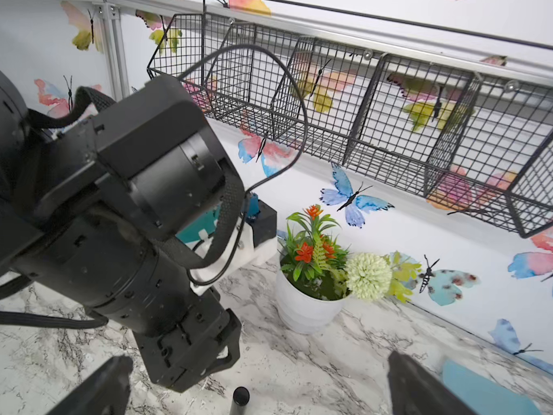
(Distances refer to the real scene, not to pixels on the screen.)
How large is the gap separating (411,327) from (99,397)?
1.874 ft

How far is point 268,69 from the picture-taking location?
0.497 metres

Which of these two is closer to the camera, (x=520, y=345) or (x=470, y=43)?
(x=470, y=43)

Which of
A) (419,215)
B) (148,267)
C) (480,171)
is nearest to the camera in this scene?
(148,267)

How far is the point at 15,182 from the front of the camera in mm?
94

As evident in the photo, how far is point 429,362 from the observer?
18.98 inches

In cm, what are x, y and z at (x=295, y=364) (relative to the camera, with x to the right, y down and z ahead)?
(2.8, 23.1, 42.4)

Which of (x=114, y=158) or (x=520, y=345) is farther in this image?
(x=520, y=345)

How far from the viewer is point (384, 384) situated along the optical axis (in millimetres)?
433

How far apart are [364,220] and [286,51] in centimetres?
33.3

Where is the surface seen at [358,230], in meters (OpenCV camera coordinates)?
(0.170, 0.046, 0.590)

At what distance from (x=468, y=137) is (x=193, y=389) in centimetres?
51.3

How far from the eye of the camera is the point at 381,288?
37.4cm

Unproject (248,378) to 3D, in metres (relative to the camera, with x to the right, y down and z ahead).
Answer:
(-0.043, 0.236, 0.392)

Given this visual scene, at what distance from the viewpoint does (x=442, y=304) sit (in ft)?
1.893

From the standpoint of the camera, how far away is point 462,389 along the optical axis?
0.448m

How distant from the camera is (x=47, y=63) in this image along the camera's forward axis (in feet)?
1.753

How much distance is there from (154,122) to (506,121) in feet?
1.509

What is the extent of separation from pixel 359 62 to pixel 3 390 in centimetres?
64.3

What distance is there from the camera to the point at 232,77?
515 millimetres

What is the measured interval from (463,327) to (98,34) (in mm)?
989

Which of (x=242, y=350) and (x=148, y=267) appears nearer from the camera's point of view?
(x=148, y=267)

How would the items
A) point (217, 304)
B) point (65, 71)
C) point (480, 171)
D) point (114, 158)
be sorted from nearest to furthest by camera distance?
point (114, 158)
point (217, 304)
point (480, 171)
point (65, 71)
